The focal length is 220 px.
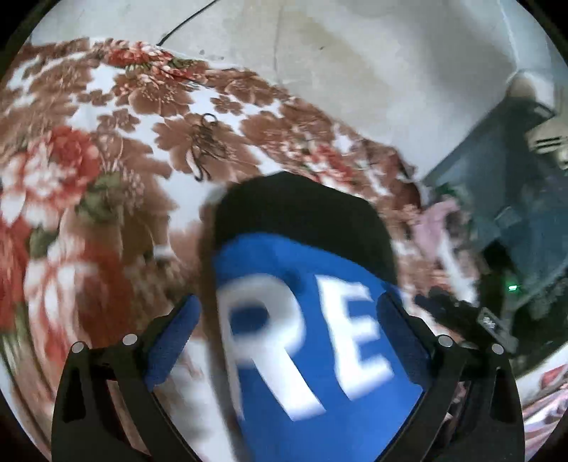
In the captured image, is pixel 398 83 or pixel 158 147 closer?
pixel 158 147

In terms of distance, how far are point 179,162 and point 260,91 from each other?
1.251 feet

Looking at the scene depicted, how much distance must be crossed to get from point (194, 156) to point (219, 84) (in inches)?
11.90

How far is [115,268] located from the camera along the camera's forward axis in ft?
0.521

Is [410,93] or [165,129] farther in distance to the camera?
[410,93]

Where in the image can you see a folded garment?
(319, 355)

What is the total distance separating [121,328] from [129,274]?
54mm

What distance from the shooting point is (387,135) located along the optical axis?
0.806 m

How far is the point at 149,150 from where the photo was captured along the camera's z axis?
0.860 ft

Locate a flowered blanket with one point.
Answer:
(106,141)

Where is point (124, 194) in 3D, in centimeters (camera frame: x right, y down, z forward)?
(-19.5, -4.7, 20.4)

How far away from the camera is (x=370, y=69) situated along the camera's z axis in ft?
1.824

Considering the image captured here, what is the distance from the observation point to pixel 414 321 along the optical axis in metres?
0.079

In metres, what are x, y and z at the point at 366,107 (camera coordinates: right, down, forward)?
(0.298, -0.478, 0.688)

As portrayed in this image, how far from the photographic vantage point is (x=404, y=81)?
59.3cm

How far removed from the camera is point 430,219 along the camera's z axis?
840 millimetres

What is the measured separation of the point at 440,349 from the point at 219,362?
0.590ft

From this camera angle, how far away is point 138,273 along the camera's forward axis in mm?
173

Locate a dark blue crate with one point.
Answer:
[497,199]

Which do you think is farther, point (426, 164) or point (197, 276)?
point (426, 164)
